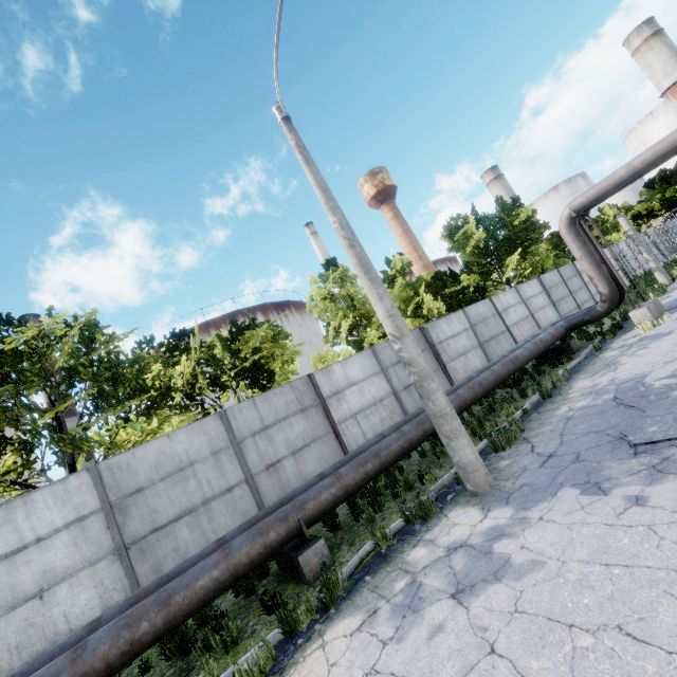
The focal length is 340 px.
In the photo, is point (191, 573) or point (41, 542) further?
point (41, 542)

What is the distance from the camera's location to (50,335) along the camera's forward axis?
28.9 feet

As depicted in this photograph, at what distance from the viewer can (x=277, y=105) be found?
24.3 feet

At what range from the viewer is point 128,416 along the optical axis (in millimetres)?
10719

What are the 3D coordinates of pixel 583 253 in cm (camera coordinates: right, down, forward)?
(954, -332, 1319)

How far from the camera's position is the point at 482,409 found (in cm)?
1195

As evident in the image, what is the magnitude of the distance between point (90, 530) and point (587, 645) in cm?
848

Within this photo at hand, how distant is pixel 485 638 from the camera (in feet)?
10.7

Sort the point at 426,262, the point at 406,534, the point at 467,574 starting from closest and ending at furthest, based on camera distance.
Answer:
the point at 467,574 < the point at 406,534 < the point at 426,262

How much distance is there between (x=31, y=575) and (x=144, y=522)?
1.92 meters

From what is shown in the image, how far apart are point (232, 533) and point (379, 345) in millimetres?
7982

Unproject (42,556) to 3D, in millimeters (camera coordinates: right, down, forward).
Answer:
(-5729, 4232, 6559)

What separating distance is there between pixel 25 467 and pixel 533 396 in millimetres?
14489

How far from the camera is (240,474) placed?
343 inches

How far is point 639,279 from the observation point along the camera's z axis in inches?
1043

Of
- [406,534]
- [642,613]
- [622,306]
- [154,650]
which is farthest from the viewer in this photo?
[622,306]

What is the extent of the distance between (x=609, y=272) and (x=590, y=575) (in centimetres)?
1414

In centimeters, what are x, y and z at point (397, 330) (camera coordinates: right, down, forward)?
(113, -15, 650)

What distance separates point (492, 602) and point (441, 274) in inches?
691

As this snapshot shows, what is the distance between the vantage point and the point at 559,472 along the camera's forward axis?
18.0 feet

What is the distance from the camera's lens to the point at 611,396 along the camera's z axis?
24.5ft

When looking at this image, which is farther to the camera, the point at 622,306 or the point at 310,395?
the point at 622,306

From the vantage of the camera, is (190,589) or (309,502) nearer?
(190,589)
